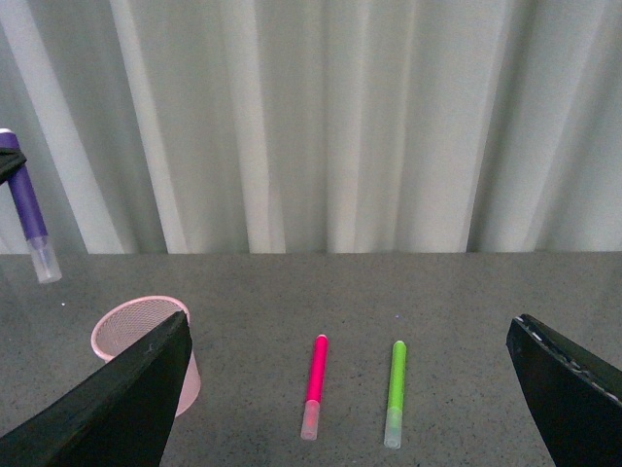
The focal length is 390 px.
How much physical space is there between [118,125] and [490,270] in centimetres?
63.6

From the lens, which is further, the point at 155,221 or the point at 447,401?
the point at 155,221

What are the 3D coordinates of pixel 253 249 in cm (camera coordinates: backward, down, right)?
(-68.8, 2.0, -10.2)

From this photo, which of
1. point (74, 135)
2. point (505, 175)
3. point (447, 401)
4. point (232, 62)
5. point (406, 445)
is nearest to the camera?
point (406, 445)

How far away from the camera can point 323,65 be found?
555 millimetres

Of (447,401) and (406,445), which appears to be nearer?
(406,445)

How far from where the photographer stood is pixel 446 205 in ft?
2.06

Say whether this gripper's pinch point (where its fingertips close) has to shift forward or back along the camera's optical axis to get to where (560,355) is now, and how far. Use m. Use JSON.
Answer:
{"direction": "back", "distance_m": 0.020}

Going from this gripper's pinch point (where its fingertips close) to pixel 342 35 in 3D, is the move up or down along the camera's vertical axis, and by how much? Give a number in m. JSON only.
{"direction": "up", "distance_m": 0.294}

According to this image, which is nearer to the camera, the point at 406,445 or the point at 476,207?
the point at 406,445

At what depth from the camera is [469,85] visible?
0.53 meters

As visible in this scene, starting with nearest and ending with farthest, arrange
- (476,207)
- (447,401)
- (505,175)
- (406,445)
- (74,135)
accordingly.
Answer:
(406,445) < (447,401) < (74,135) < (505,175) < (476,207)

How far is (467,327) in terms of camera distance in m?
0.51

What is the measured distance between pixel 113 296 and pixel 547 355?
1.987ft

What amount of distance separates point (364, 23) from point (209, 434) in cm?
51.2

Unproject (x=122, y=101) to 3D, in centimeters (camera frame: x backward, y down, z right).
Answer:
(-59.1, -21.0, -28.9)

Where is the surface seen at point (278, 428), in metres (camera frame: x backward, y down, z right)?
(-0.386, 0.191, -0.033)

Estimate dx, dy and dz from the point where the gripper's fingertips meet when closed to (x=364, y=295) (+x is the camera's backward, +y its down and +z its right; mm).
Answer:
(-468, 61, 71)

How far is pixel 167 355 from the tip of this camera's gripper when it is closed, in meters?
0.04

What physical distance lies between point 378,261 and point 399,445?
0.32 meters

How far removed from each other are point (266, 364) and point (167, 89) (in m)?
0.40

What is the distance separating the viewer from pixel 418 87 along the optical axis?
56.5cm

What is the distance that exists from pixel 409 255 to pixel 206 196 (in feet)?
1.18

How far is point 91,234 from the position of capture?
669 millimetres

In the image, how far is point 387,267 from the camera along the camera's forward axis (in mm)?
630

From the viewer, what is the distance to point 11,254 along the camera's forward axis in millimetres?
684

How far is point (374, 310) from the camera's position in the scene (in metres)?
0.54
